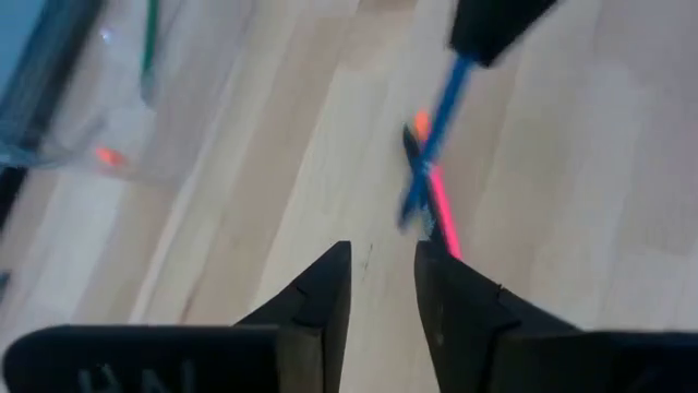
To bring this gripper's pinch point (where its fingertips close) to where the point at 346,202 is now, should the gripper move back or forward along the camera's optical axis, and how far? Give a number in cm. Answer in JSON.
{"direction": "forward", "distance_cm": 16.5}

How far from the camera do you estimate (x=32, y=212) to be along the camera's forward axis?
1.013ft

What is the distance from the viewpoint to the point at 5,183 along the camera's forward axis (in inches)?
12.16

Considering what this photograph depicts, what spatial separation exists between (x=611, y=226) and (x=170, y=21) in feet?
1.33

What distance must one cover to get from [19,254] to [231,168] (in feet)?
0.67

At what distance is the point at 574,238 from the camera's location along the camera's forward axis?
24.8 centimetres

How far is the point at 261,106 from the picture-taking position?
298 millimetres

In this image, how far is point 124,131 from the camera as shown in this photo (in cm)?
31.1

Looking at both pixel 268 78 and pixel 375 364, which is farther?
pixel 268 78

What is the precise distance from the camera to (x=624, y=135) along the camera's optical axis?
0.840 ft

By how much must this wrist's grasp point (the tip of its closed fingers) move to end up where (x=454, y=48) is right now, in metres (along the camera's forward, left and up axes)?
(0.024, -0.029, 0.076)

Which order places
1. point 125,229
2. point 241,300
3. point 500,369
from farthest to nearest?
point 125,229 > point 241,300 > point 500,369

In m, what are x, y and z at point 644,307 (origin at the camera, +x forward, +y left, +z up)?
(0.235, -0.197, -0.072)

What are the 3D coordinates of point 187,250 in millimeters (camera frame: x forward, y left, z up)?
(284, 133, -41)

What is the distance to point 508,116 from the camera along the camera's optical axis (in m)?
0.27

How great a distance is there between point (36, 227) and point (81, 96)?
12.4 cm

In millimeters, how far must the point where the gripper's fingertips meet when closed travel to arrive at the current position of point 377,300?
158

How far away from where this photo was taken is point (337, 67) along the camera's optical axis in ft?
0.97

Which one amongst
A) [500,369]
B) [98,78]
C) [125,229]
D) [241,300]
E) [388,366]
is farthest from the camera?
[98,78]

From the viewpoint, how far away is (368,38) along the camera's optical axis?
29.6cm

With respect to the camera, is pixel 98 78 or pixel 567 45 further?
pixel 98 78

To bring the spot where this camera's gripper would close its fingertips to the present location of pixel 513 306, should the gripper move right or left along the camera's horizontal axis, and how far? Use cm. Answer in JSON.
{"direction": "right", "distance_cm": 2.0}

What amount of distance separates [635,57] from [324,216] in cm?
26.5

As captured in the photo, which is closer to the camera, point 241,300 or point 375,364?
point 375,364

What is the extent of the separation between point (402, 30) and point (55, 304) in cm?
36.9

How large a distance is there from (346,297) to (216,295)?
0.711 feet

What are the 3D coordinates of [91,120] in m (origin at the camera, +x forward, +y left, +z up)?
(0.317, 0.237, 0.072)
